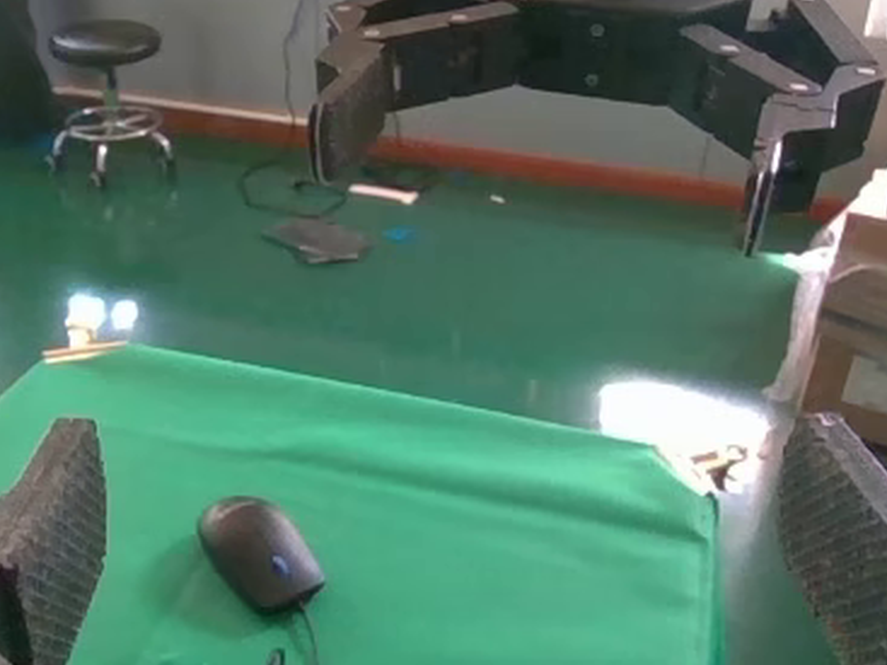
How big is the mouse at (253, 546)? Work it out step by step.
True span ≈ 9.4 cm
Opposite edges: (217, 502), (304, 606)
Span in the image = √((304 − 217)² + (606 − 502)²) = 136 px
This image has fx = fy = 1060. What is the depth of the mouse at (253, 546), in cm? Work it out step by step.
Depth = focal length × true span ÷ span in the image = 1060 × 9.4 ÷ 136 = 73.3 cm
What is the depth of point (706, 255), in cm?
287.6
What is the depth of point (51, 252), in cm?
271.2
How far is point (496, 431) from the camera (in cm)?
85.5
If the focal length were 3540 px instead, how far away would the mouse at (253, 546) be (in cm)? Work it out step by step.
Depth = focal length × true span ÷ span in the image = 3540 × 9.4 ÷ 136 = 244.7 cm
